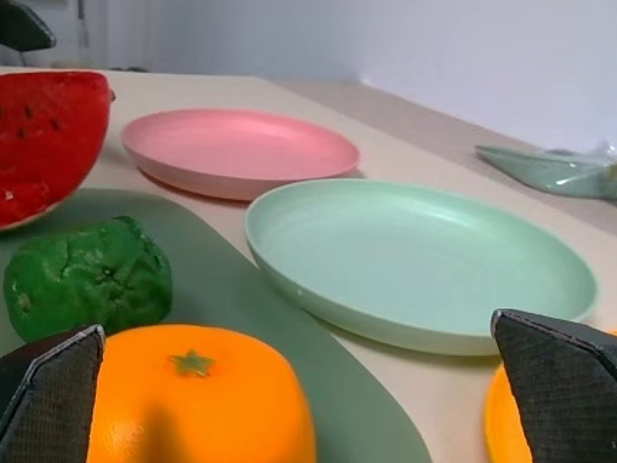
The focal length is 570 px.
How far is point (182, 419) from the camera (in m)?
0.129
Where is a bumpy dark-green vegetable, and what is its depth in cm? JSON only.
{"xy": [102, 275], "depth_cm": 20.2}
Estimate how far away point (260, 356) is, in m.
0.153
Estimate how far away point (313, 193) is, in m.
0.388
